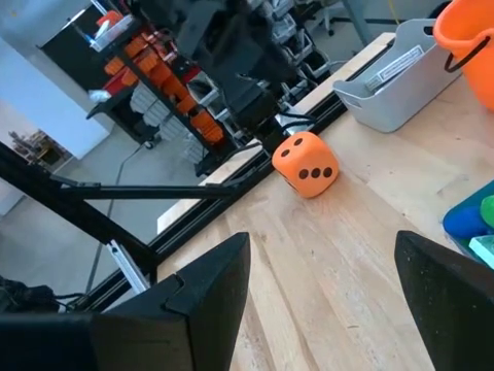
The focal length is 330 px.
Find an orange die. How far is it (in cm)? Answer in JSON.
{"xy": [305, 161], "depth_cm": 51.2}
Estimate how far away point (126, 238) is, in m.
0.65
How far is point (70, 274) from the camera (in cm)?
308.1
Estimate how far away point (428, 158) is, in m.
0.47
